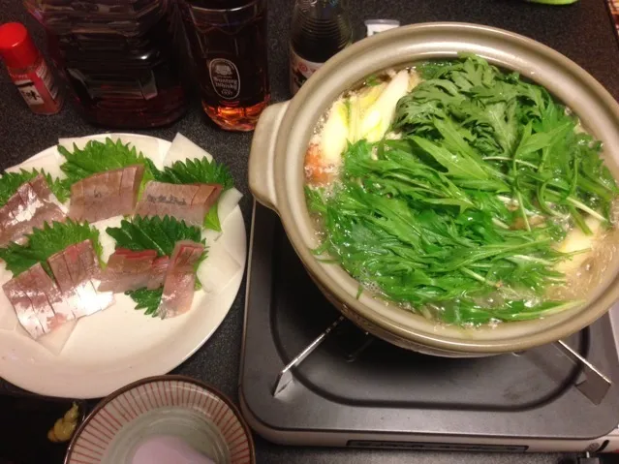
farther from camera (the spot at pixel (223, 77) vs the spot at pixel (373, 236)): the spot at pixel (223, 77)
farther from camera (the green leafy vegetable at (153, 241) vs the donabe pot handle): the green leafy vegetable
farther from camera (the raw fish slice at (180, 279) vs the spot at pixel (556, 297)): the raw fish slice at (180, 279)
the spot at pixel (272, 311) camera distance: 0.716 metres
